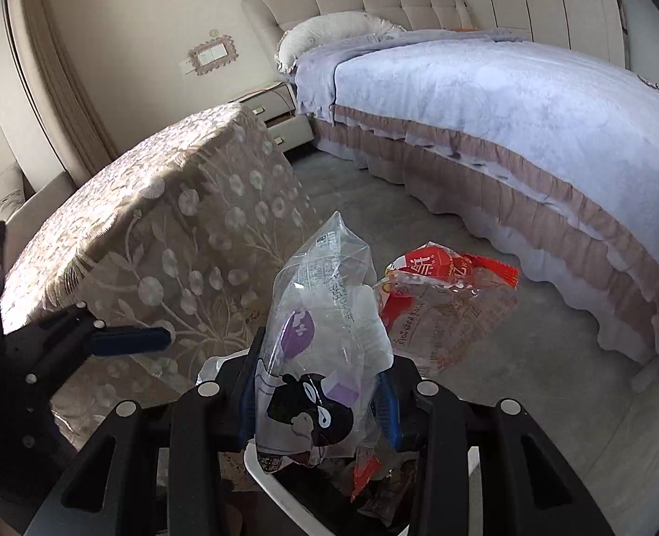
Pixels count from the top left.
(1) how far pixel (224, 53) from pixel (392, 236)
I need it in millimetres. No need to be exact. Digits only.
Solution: 1498
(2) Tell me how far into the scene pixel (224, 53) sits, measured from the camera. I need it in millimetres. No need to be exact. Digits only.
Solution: 1265
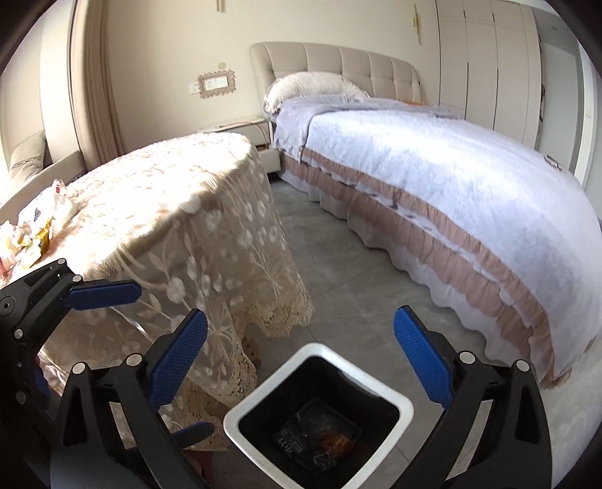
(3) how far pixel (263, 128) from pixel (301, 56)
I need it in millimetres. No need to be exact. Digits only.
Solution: 754
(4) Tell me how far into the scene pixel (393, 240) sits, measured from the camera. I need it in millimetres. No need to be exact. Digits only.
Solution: 813
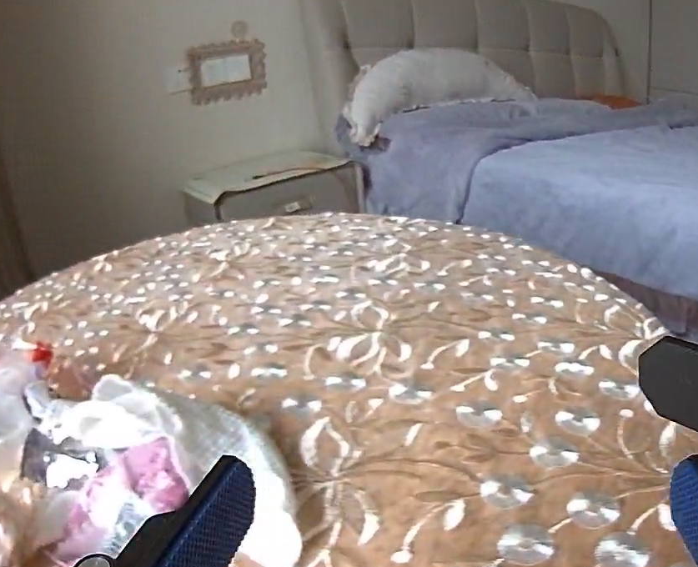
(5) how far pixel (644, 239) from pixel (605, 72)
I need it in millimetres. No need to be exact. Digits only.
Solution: 2089
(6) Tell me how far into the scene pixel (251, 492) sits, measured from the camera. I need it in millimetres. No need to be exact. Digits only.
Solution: 112
